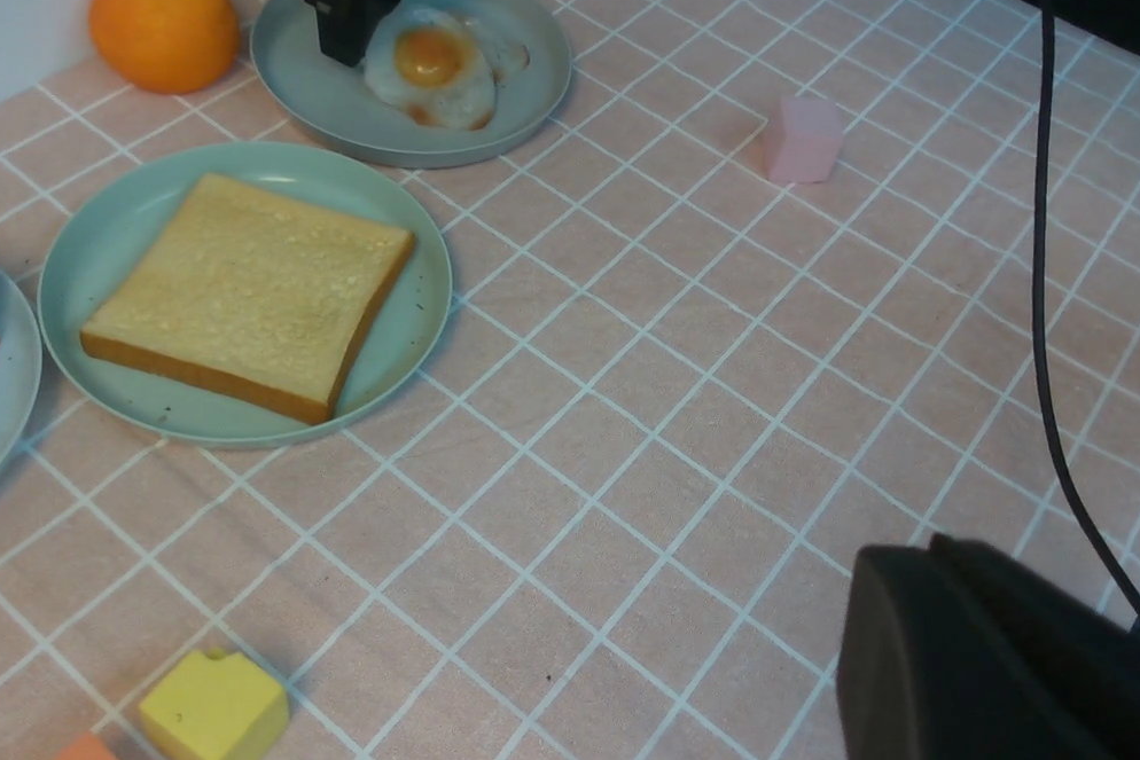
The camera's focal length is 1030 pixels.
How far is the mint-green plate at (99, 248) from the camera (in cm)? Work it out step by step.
Physical size ≈ 19.0 cm
Edges: (39, 294), (451, 294)
Size in the image = 451 - 39 = 412 px
Distance from the camera = focal length × physical size / size in the image = 1030 × 19.0 / 412 = 47.5 cm
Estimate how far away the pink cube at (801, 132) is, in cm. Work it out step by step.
Physical size ≈ 4.7 cm
Edges: (801, 98), (801, 181)
Size in the image = 181 - 98 = 83 px
Distance from the camera = focal length × physical size / size in the image = 1030 × 4.7 / 83 = 58.3 cm
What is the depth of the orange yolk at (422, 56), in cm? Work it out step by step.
Physical size ≈ 3.9 cm
Edges: (395, 56), (465, 56)
Size in the image = 465 - 395 = 70 px
Distance from the camera = focal length × physical size / size in the image = 1030 × 3.9 / 70 = 57.4 cm
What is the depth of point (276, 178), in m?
0.55
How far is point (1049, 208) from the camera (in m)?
0.62
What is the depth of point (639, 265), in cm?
55.3
